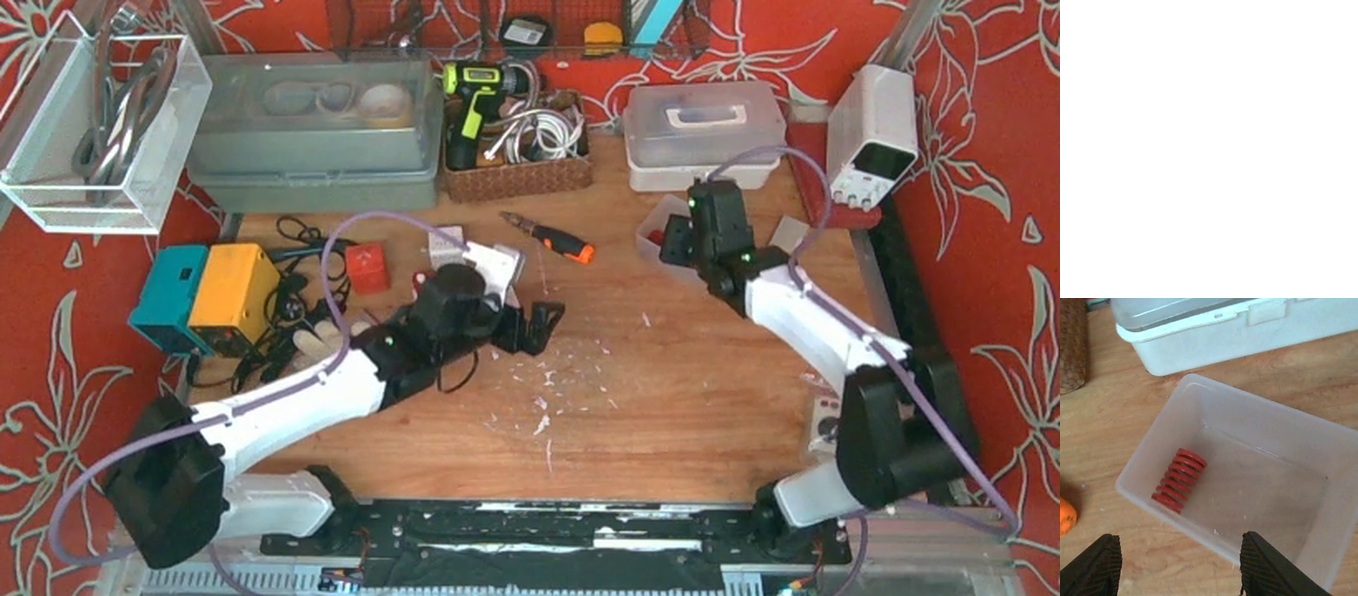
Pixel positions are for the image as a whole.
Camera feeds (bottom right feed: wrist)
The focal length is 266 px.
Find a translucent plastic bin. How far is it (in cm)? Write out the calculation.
Pixel: (1345, 497)
Endpoints: (1142, 442), (1357, 519)
Size in the image = sqrt((1357 - 1142)^2 + (519 - 442)^2) = 228 px
Physical size: about 14.5 cm
Distance from the camera = focal length * physical size / size in the image = 266 * 14.5 / 228 = 16.9 cm
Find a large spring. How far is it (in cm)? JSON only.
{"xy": [1179, 481], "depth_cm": 23.1}
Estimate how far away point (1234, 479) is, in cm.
24.3
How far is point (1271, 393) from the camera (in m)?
0.268
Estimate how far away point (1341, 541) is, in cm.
14.5
